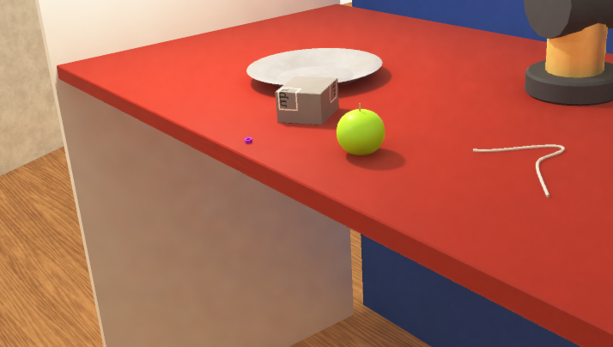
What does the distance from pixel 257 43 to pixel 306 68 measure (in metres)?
0.250

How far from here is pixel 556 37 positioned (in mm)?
1137

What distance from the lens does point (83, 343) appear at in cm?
226.8

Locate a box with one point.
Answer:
(307, 100)

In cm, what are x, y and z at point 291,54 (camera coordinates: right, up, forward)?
(-2.8, 22.0, 144.0)

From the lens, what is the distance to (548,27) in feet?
3.729

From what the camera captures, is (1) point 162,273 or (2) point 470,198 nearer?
(2) point 470,198

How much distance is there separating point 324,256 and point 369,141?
122.0 centimetres

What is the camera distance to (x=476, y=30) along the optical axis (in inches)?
63.22

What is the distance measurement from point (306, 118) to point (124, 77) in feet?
1.527

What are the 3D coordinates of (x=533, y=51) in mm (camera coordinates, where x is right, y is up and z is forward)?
(416, 224, 1434)

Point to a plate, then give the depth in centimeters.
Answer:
(315,65), 141.9 centimeters

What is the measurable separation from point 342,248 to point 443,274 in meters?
1.433

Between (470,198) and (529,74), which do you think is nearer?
(470,198)

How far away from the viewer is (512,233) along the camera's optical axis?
0.801m

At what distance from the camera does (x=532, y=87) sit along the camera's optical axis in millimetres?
1179

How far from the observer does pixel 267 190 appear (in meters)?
1.986

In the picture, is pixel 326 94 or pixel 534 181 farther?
pixel 326 94

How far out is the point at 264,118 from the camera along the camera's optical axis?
1177mm
